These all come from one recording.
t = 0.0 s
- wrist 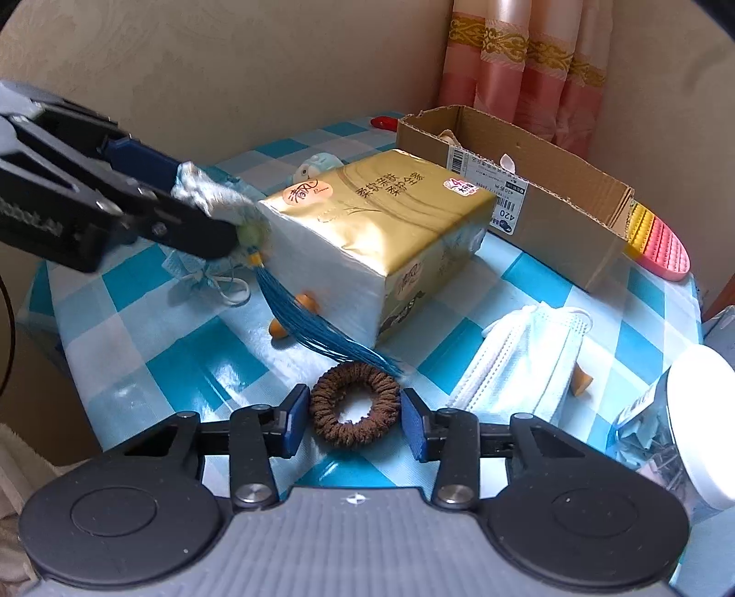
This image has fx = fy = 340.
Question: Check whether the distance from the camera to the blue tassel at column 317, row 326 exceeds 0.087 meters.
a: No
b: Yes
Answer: b

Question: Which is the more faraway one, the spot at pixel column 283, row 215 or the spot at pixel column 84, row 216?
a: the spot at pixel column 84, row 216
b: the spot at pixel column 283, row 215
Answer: b

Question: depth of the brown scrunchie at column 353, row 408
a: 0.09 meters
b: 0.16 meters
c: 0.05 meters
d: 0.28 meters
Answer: b

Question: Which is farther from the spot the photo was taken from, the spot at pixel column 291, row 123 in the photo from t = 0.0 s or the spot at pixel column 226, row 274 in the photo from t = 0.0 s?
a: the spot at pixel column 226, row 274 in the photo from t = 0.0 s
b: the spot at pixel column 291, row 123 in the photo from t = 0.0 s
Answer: b

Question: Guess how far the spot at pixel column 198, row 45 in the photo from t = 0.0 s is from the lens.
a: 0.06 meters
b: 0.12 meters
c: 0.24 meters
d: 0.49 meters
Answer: c

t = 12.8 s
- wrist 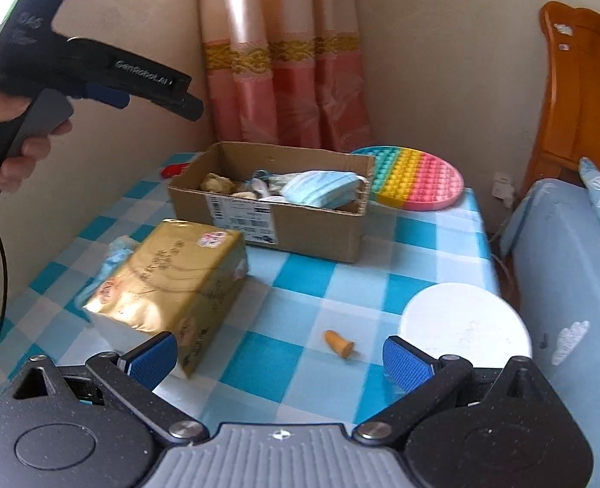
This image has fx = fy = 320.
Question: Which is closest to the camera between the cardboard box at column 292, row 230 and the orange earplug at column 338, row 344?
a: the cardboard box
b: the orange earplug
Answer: b

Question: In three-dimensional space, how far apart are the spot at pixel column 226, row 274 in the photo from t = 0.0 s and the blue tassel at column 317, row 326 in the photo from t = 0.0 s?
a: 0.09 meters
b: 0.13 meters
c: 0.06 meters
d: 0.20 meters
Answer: a

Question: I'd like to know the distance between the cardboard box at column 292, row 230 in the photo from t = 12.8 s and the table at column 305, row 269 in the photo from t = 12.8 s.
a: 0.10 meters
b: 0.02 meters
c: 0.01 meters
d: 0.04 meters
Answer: d

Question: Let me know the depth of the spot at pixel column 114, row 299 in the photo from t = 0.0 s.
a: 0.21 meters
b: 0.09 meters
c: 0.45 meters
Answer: a

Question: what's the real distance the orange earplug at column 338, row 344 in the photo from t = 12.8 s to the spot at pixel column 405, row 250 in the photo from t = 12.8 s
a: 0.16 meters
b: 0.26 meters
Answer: a

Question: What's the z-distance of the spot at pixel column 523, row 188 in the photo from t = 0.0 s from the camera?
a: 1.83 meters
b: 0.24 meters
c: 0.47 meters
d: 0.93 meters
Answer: b

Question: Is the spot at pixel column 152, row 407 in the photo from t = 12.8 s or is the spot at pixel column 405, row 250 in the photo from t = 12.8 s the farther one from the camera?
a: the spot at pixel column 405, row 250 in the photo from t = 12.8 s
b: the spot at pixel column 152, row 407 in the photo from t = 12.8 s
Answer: a

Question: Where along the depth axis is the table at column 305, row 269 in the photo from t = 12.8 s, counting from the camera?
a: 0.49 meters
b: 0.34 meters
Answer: b

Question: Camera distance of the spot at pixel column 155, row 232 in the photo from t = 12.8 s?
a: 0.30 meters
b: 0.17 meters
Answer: a

